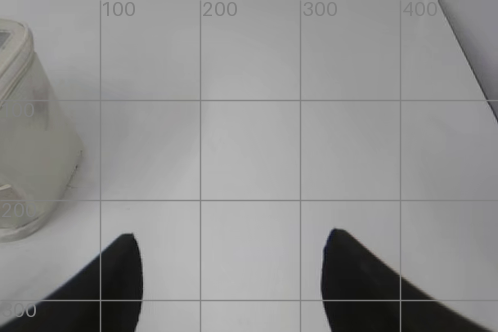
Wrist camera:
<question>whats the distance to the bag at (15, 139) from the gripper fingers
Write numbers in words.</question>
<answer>two hundred sixty-five millimetres</answer>
